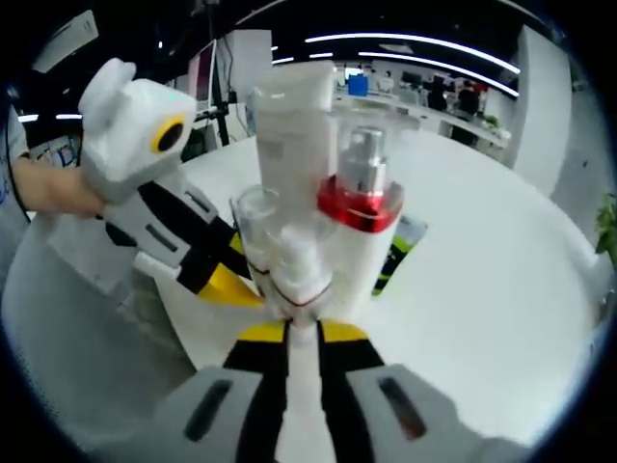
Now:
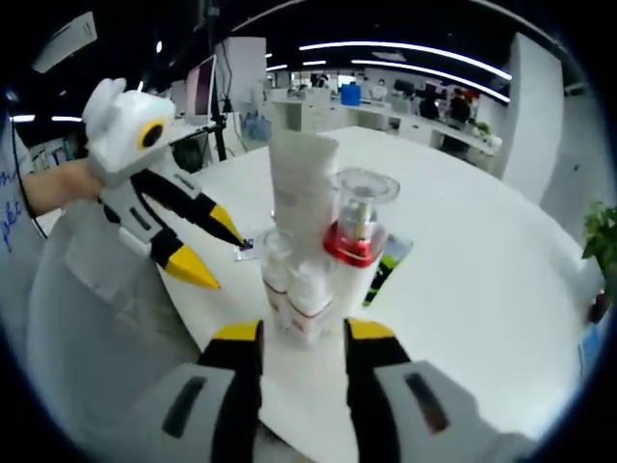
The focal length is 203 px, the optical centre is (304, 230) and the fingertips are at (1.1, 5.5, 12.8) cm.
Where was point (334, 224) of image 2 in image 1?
[331, 178]
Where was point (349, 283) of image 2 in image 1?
[356, 257]
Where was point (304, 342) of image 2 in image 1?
[298, 339]
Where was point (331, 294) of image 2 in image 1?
[329, 274]
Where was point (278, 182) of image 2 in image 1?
[263, 131]
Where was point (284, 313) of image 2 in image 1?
[271, 299]
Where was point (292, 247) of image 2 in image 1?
[274, 205]
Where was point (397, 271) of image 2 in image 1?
[411, 255]
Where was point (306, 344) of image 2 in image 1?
[299, 340]
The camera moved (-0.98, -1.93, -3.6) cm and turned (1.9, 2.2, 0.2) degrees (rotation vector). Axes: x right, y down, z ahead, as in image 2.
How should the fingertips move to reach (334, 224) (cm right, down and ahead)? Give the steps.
Same point in image 1: (331, 178)
Lens distortion: small
Without the rotation = (331, 178) rotated by (-1.9, -2.2, -0.2) degrees = (323, 185)
Disparity in y = 185 - 224 = -39 px
Pixels from centre = 185 - 230 = -45 px
Depth = (focal length * move down - pixels from centre * move ahead) / disparity = (203 * (-1.93) - (-45) * (-3.6)) / (-39) = (-391.79 - 162) / (-39) = -553.79 / (-39) = 14.2 cm
Right of the camera = (x - centre x) * depth / focal length = (334 - 304) * 14.2 / 203 = 2.1 cm
Down from the camera = (y - centre y) * depth / focal length = (224 - 230) * 14.2 / 203 = -0.4 cm
From the fingertips = (right, down, depth) - fingertips = (2.1, -0.4, 14.2) - (1.1, 5.5, 12.8) = (1.0, -5.9, 1.4) cm
Between the fingers? no
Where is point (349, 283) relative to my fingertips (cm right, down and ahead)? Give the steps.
Same point in image 1: (356, 257)
Lens distortion: small
Without the rotation = (356, 257) rotated by (-1.9, -2.2, -0.2) degrees = (348, 263)
Disparity in y = 263 - 283 = -20 px
Pixels from centre = 263 - 230 = 33 px
Depth = (focal length * move down - pixels from centre * move ahead) / disparity = (203 * (-1.93) - 33 * (-3.6)) / (-20) = (-391.79 - (-118.8)) / (-20) = -272.99 / (-20) = 13.6 cm
Right of the camera ≈ 3.2 cm
Down from the camera ≈ 3.7 cm
From the fingertips = (right, down, depth) - fingertips = (3.2, 3.7, 13.6) - (1.1, 5.5, 12.8) = (2.1, -1.8, 0.8) cm
Between the fingers? maybe
